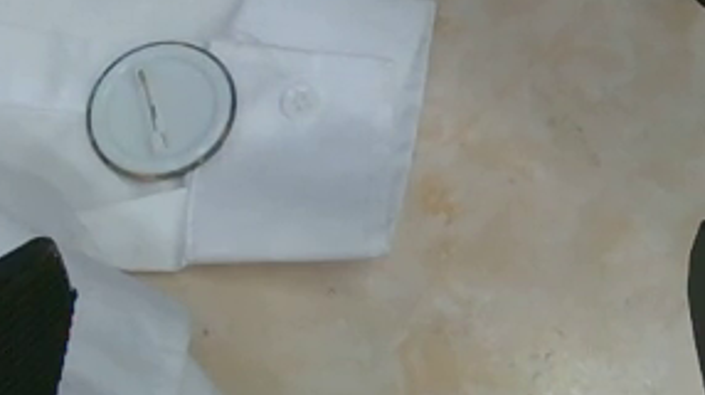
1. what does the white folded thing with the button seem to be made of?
fabric, maybe cotton
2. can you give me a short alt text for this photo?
a round, dark-rimmed disc rests on white buttoned clothing over a mottled beige surface.
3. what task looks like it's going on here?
maybe picking up or placing a small round item
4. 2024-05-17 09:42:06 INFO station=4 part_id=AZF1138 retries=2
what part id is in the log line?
AZF1138
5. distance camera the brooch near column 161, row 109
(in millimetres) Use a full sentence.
The distance from the camera to the brooch near column 161, row 109 comes out to 307 millimetres.
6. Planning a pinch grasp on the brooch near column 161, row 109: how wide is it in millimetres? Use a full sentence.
The breadth of the brooch near column 161, row 109 is about 43 millimetres.
